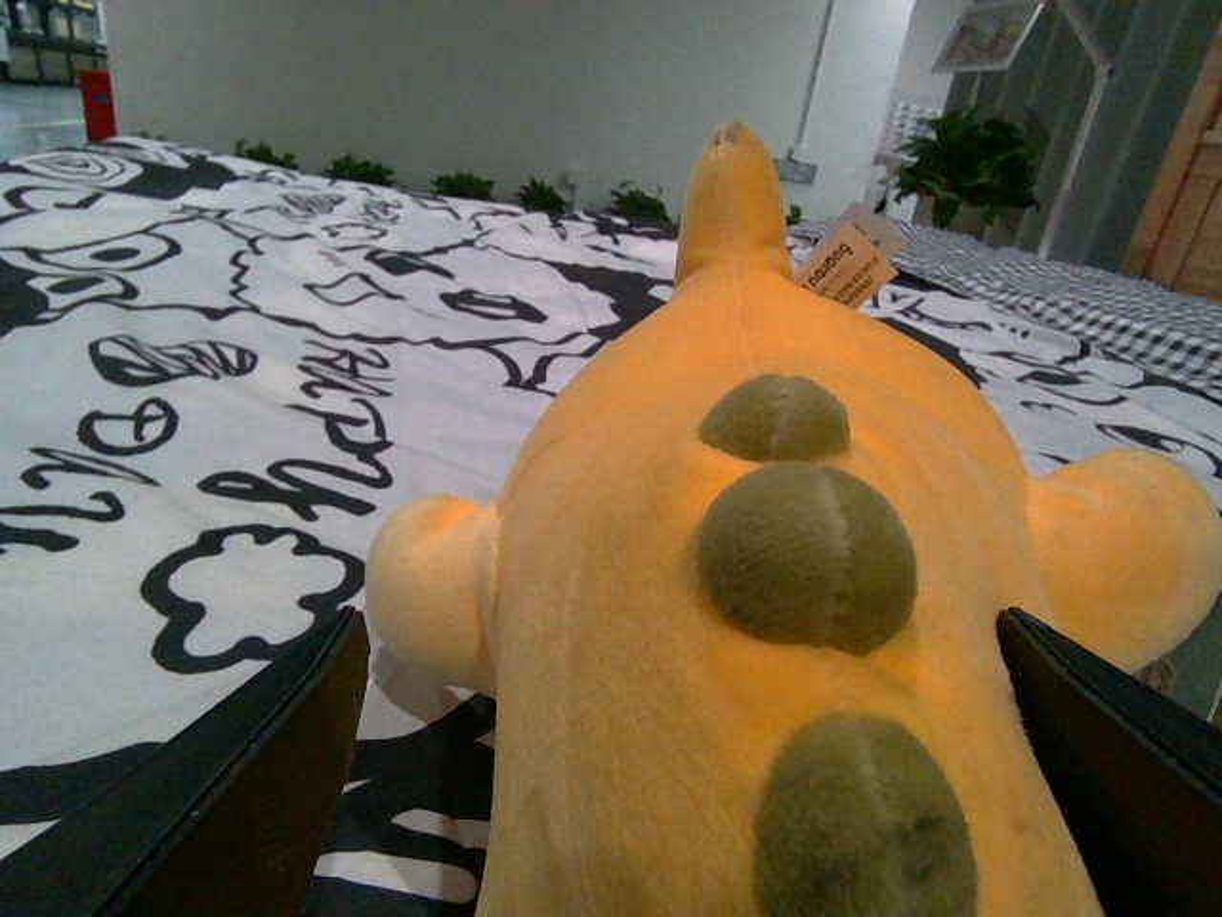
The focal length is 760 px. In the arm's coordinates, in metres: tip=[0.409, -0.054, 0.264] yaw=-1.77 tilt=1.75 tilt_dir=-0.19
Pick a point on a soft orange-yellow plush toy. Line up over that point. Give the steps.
Soft orange-yellow plush toy: at (611, 650)
Going straight down, the gripper lands at: (670, 637)
Error right in the picture: about -0.008 m
Error up in the picture: about -0.012 m
Picture right, in the arm's axes = (cos(yaw), sin(yaw)) = (cos(-1.77), sin(-1.77)) = (-0.198, -0.980)
Picture up, in the arm's axes = (-sin(yaw), cos(yaw)) = (0.980, -0.198)
Move = error right * picture right + error up * picture up = -0.008 * (-0.198, -0.980) + (-0.012) * (0.980, -0.198) = (-0.010, 0.010) m
Goal = tip + move = (0.409, -0.054) + (-0.010, 0.010) = (0.399, -0.044) m
Length of the move = sqrt((-0.010)^2 + 0.010^2) = 0.014 m
Lined up to begin with (within 0.02 m)? 0.014 < 0.02, so yes
